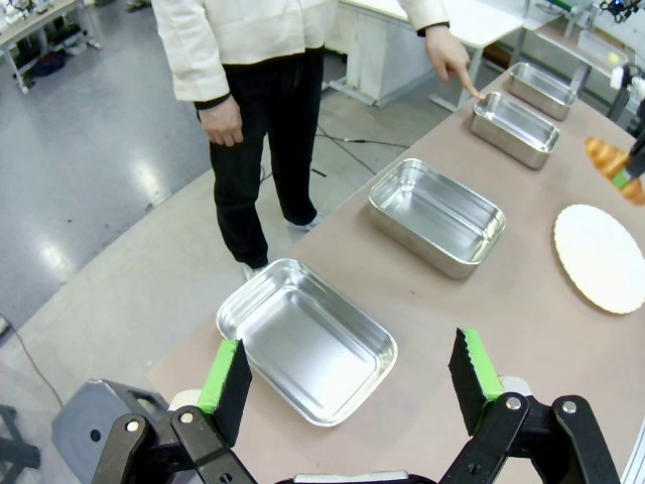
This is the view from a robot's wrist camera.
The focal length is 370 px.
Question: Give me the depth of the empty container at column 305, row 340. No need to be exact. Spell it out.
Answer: Four hundred forty-three millimetres.

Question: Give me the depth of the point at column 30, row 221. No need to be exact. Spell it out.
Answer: One thousand six hundred eighty-nine millimetres.

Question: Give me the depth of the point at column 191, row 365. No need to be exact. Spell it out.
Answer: Four hundred twenty-one millimetres.

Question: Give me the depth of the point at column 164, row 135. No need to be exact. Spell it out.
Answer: Two thousand sixty-five millimetres.

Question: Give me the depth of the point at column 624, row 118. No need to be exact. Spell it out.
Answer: One thousand three hundred ninety-six millimetres.

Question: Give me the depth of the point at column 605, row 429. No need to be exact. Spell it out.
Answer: Three hundred fifty-three millimetres.

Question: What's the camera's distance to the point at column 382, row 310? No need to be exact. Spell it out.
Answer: Four hundred sixty-seven millimetres.

